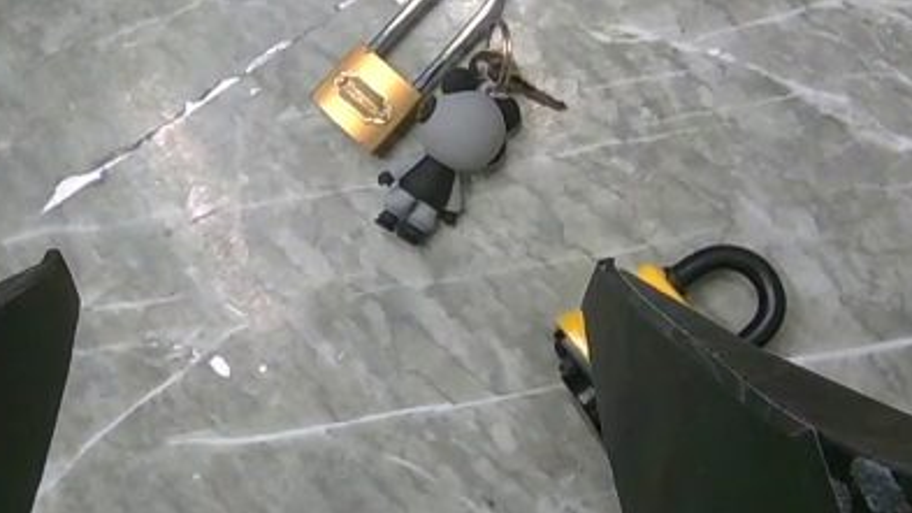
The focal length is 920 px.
the small brass padlock lateral offset from jaws: 0.3 inches right
TCP to the small brass padlock along tool axis: 5.3 inches
